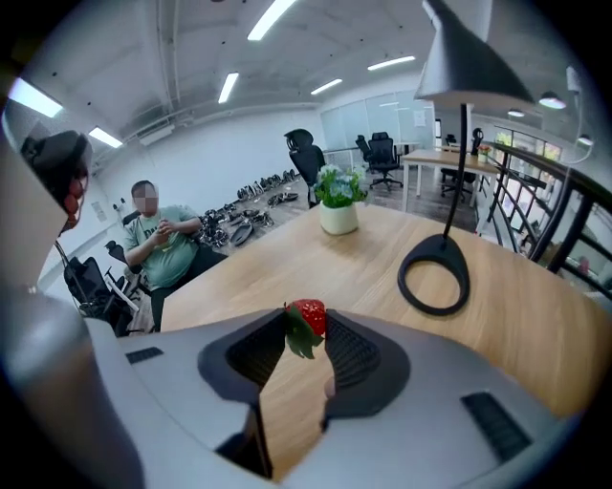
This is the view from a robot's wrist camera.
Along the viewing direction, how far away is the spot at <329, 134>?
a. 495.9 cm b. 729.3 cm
a. 495.9 cm
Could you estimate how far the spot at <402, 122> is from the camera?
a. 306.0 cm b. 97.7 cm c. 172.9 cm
a. 306.0 cm
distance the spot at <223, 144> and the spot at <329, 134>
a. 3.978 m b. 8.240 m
a. 3.978 m
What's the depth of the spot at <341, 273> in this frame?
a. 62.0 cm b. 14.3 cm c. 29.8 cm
c. 29.8 cm
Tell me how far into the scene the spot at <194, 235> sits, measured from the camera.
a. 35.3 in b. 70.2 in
a. 35.3 in
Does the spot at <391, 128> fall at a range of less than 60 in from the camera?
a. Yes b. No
b. No
